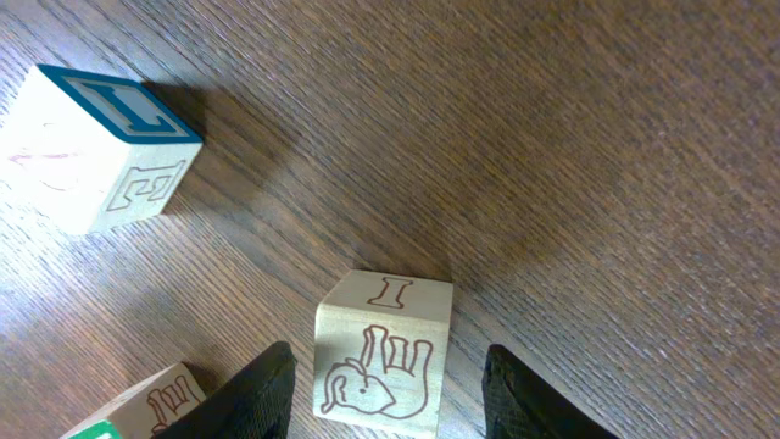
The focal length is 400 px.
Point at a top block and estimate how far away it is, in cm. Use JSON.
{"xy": [99, 148], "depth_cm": 9.3}
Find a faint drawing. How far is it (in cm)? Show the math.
Position in the image: (358, 378)
Edge pixels: (332, 367), (425, 376)
Span in pixels = √((425 - 332)² + (376 - 367)²) = 93 px
True span ≈ 2.2 cm
Distance from the camera = focal length × true span / span in pixels = 400 × 2.2 / 93 = 9.5 cm
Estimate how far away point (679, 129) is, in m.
0.10
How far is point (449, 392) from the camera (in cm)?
12.0
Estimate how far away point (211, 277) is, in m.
0.13
